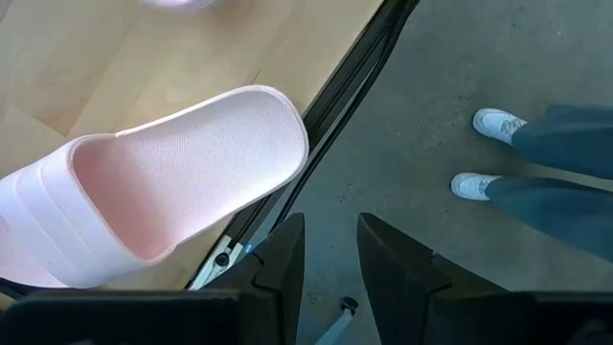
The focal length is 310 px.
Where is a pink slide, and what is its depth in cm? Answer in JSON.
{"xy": [130, 190], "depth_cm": 22.6}
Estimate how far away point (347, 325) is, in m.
1.216
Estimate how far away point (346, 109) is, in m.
0.258
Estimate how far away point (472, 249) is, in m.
1.188
